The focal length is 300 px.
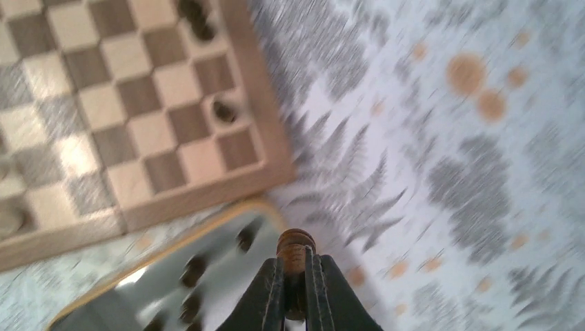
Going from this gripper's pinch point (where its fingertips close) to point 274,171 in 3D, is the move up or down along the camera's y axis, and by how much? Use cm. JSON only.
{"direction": "up", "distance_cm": 3.1}

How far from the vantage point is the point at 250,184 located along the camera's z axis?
0.241m

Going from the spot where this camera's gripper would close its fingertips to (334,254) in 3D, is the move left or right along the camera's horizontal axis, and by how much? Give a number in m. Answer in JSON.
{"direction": "right", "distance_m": 0.037}

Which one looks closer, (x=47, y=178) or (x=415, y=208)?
(x=47, y=178)

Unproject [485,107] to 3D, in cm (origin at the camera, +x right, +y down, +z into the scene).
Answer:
(18.7, -5.9, 28.6)

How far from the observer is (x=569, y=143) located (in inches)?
11.76

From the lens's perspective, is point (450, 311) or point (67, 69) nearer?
point (67, 69)

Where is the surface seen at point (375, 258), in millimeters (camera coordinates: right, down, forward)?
(79, 87, 284)

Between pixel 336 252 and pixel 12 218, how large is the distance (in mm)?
261

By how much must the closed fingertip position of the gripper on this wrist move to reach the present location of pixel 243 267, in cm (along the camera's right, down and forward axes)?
(-4.7, 5.6, 17.2)

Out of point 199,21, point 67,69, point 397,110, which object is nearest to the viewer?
point 199,21

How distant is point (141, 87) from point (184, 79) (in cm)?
3.3

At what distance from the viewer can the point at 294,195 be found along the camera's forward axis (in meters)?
0.271

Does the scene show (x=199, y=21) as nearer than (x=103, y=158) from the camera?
Yes

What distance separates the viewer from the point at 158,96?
228 millimetres

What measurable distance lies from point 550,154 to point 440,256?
15.3 centimetres

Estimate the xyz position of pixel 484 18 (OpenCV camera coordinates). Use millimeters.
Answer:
(183, -144, 280)

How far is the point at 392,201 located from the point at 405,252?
0.172ft

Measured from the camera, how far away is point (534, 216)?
0.983 ft

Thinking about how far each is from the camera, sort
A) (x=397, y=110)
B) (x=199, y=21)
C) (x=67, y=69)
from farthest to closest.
(x=397, y=110)
(x=67, y=69)
(x=199, y=21)

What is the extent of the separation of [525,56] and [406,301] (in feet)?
0.878

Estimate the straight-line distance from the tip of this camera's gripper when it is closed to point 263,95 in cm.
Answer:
17.2

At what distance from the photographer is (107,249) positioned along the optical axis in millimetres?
256

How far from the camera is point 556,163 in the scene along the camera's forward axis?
0.979ft

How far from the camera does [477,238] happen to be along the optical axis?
0.295 m

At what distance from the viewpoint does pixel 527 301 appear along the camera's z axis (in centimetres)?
30.5

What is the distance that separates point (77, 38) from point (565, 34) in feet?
1.435
